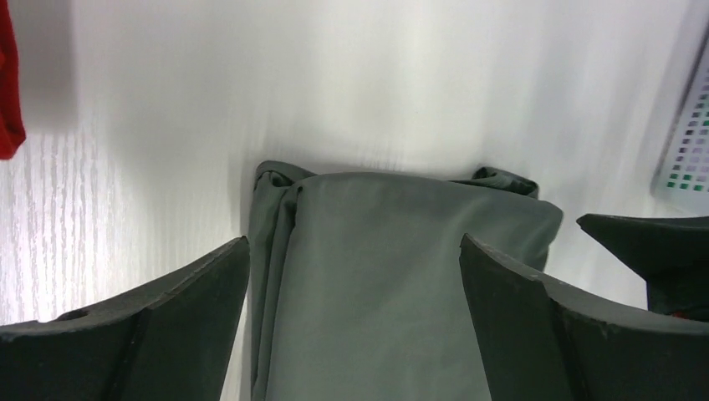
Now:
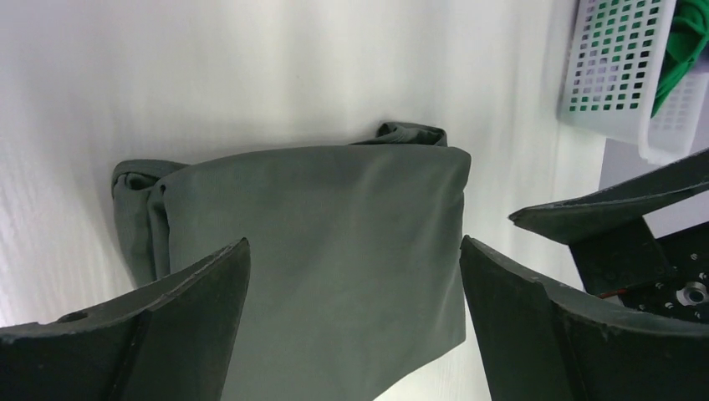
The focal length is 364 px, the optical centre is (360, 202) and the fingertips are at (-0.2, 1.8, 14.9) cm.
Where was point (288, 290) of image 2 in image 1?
[372, 306]
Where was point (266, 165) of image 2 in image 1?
[378, 186]
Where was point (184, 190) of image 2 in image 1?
[313, 194]
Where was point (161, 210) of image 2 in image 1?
[291, 209]
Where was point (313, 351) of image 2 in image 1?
[379, 370]
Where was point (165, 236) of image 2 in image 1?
[288, 232]
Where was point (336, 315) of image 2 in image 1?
[407, 340]
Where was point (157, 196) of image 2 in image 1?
[291, 196]
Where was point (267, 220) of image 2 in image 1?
[369, 236]
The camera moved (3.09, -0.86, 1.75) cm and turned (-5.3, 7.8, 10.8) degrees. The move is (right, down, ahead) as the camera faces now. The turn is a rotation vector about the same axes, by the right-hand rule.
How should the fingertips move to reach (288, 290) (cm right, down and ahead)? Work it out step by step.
Match in image 1: (372, 306)
Lens distortion: small
Corrected for the turn = (372, 306) rotated by (5.3, -7.8, -10.8) degrees = (339, 271)
Disparity in x = 339 - 288 = 51 px
Pixels from centre = 339 - 360 = -21 px
Depth = (focal length * move right - pixels from centre * move ahead) / disparity = (364 * 3.09 - (-21) * 1.75) / 51 = (1124.76 - (-36.75)) / 51 = 1161.51 / 51 = 22.8 cm
Right of the camera = (x - centre x) * depth / focal length = (288 - 360) * 22.8 / 364 = -4.5 cm
Down from the camera = (y - centre y) * depth / focal length = (290 - 202) * 22.8 / 364 = 5.5 cm
From the fingertips = (right, down, depth) - fingertips = (-4.5, 5.5, 22.8) - (-0.2, 1.8, 14.9) = (-4.3, 3.7, 7.9) cm
Would the fingertips close on that exact spot? no
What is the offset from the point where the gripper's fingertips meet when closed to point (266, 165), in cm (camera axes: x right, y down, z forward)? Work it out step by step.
Match in image 1: (378, 186)
Lens distortion: small
Corrected for the turn = (378, 186) rotated by (5.3, -7.8, -10.8) degrees = (322, 154)
Disparity in x = 322 - 266 = 56 px
Pixels from centre = 322 - 360 = -38 px
Depth = (focal length * move right - pixels from centre * move ahead) / disparity = (364 * 3.09 - (-38) * 1.75) / 56 = (1124.76 - (-66.5)) / 56 = 1191.26 / 56 = 21.3 cm
Right of the camera = (x - centre x) * depth / focal length = (266 - 360) * 21.3 / 364 = -5.5 cm
Down from the camera = (y - centre y) * depth / focal length = (165 - 202) * 21.3 / 364 = -2.2 cm
From the fingertips = (right, down, depth) - fingertips = (-5.5, -2.2, 21.3) - (-0.2, 1.8, 14.9) = (-5.3, -4.0, 6.4) cm
Would the fingertips close on that exact spot? no
